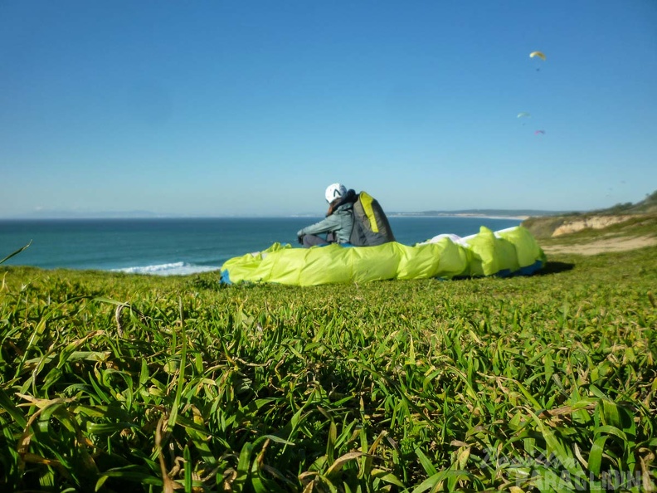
Query: What's the distance to the yellow-green canopy at x=391, y=261 from the camera position?
a: 9.09 m b: 4.51 m c: 1.11 m d: 2.24 m
Result: b
Query: What's the range from the camera to point x=311, y=277?
a: 7.13 m b: 4.30 m
Result: b
Query: So how far away from us is point x=452, y=268 in this picture?
a: 4.80 m b: 7.38 m
Result: a
Query: How far from the camera would you say point x=427, y=266 is?
a: 9.00 m b: 2.35 m c: 4.60 m d: 1.20 m
Result: c
Query: In this picture, how far from the camera is point x=383, y=265?
a: 4.48 m b: 13.46 m c: 7.77 m
Result: a
